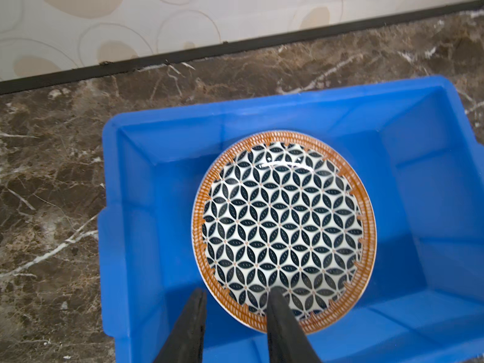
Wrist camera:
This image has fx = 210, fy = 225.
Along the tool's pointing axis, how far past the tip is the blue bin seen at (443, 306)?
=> 82 mm
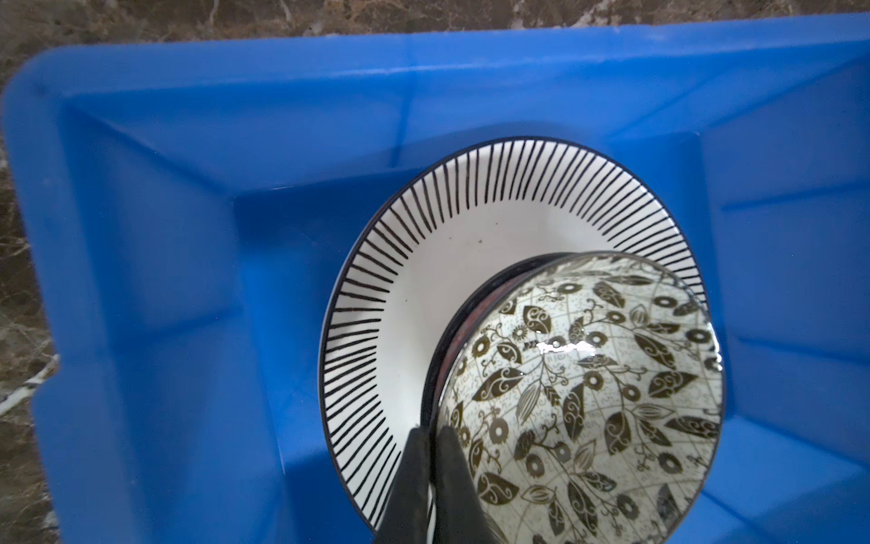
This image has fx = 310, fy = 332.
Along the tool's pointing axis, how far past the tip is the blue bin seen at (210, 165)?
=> 75 mm
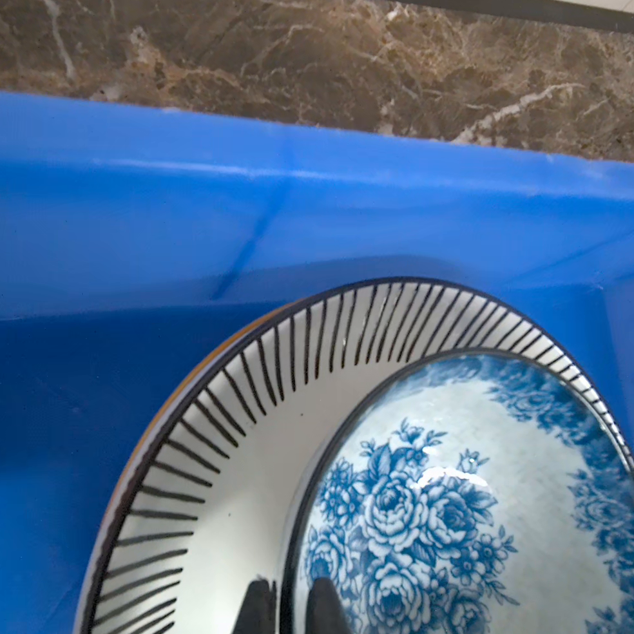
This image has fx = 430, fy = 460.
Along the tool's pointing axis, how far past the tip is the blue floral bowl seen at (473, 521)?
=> 53 mm
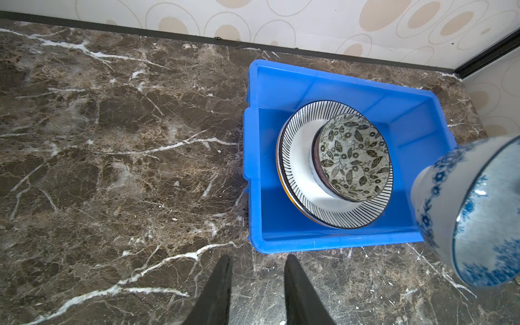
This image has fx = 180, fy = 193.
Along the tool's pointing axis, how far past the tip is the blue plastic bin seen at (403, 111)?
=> 321 mm
